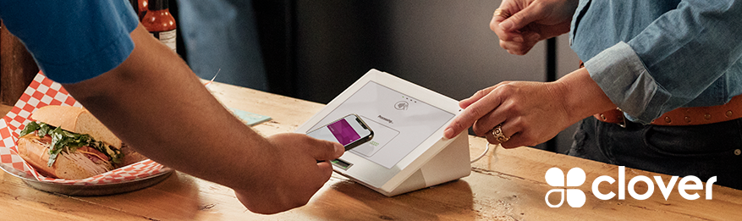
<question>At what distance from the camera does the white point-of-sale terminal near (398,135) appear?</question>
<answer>The white point-of-sale terminal near (398,135) sits about 1.140 m away.</answer>
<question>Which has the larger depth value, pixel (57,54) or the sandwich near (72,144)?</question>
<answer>The sandwich near (72,144) sits farther back.</answer>
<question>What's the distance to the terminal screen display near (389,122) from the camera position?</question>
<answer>Its depth is about 1.166 m.</answer>
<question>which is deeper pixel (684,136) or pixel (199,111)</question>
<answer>Pixel (684,136).</answer>
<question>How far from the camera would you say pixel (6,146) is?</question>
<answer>Estimated at 1.136 m.</answer>
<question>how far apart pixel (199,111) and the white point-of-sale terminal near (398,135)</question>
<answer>Looks like 0.357 m.</answer>
